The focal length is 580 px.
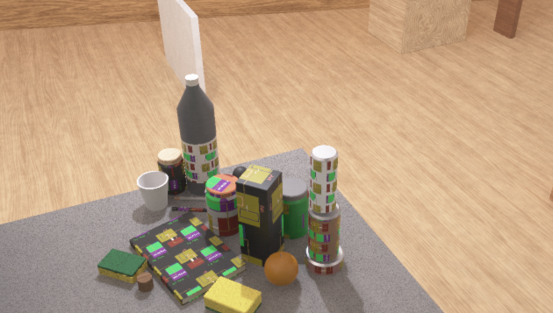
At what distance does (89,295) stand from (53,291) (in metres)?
0.080

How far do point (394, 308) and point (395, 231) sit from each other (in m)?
1.259

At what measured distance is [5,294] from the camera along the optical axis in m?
1.205

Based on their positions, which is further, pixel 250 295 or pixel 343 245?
pixel 343 245

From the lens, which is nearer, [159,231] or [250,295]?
[250,295]

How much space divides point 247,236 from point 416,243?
1.277m

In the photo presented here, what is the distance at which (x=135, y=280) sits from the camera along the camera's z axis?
4.004 feet

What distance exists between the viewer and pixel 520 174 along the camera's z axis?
2686 mm

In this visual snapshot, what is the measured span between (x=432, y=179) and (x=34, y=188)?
6.071ft

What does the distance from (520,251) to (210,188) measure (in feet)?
4.975

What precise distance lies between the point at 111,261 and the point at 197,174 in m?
0.308

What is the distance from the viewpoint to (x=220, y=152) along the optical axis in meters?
2.913

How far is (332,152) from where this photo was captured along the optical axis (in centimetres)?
108.9

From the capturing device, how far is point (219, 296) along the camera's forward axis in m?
1.136

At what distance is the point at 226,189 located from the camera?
4.175 ft

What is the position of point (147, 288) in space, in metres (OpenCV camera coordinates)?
(-0.266, 0.274, 1.193)

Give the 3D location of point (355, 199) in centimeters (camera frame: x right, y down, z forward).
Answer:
(35.4, 19.2, 256.4)

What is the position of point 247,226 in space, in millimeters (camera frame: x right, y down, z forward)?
(-61, 147, 1204)

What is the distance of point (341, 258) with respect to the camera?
122.0 cm

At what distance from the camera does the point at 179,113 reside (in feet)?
4.432
